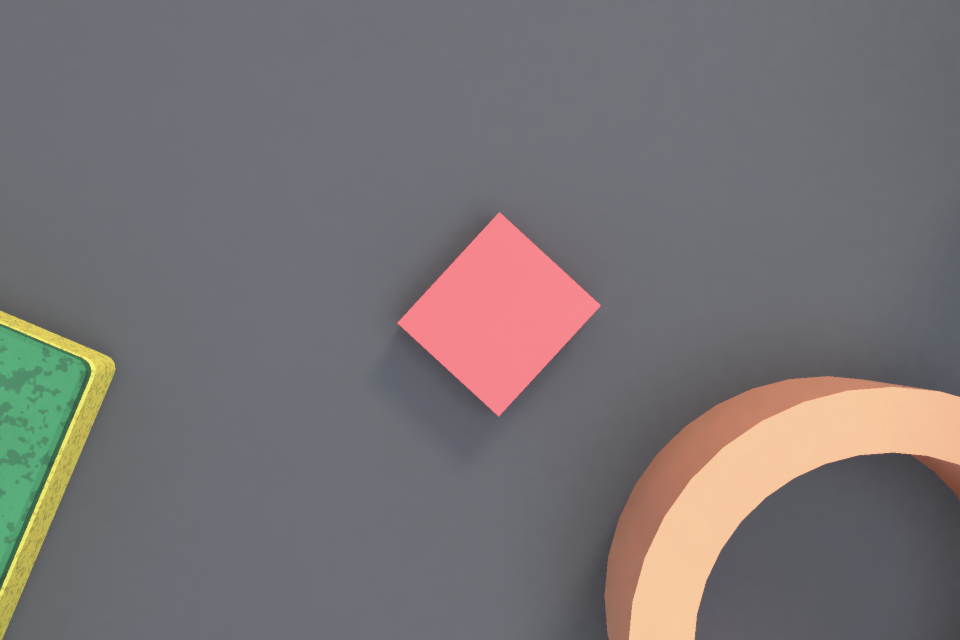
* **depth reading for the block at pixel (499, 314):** 28.5 cm
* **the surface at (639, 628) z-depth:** 25.3 cm
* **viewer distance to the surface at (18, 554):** 28.3 cm
